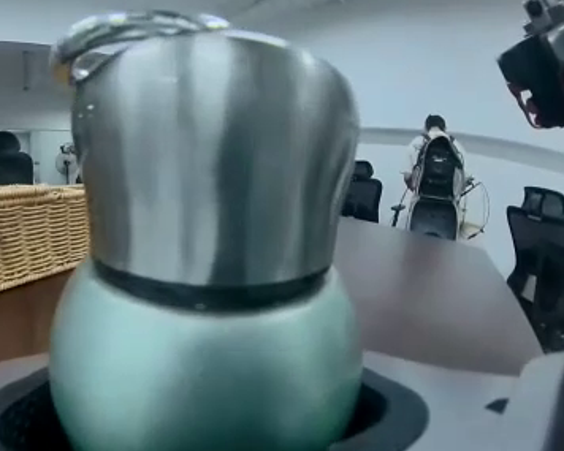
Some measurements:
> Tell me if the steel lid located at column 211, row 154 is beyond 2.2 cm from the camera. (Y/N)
Y.
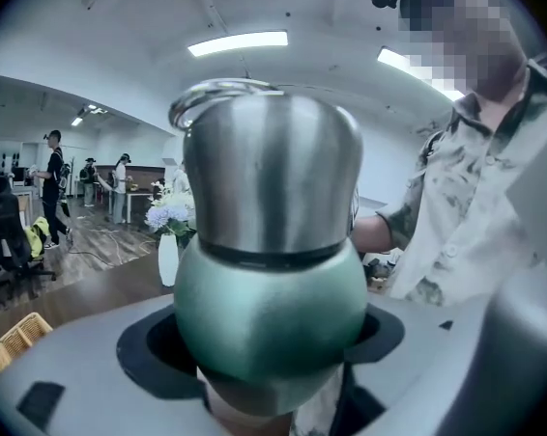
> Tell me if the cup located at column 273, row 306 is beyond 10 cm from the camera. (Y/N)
N.
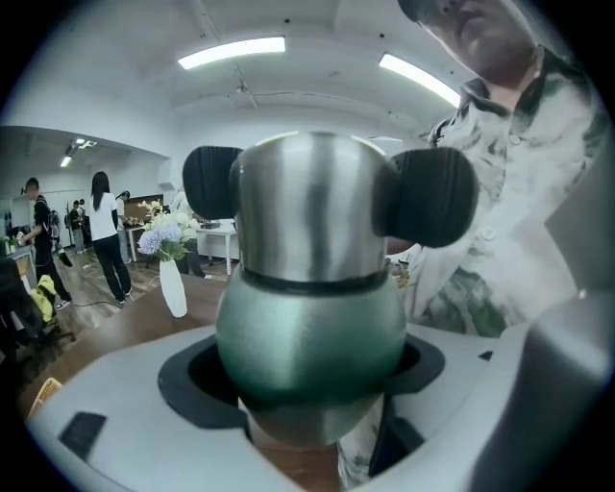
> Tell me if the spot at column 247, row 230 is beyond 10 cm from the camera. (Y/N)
N.
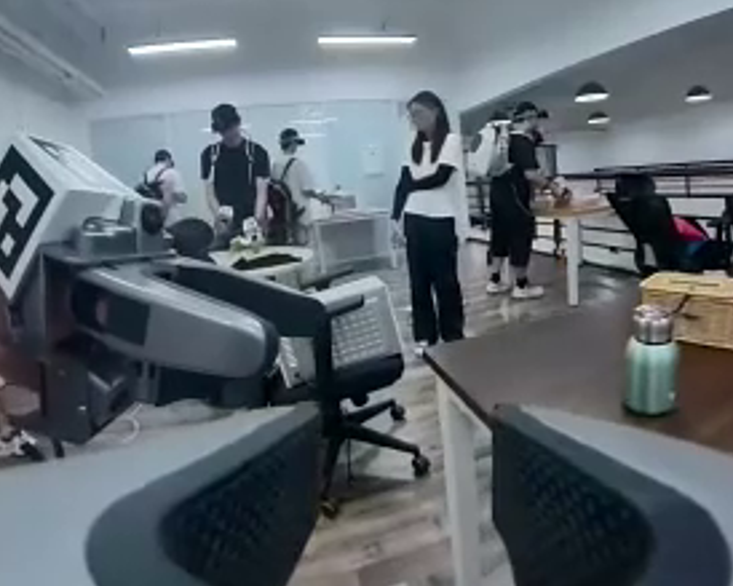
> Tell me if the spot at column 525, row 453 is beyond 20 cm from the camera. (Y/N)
N.
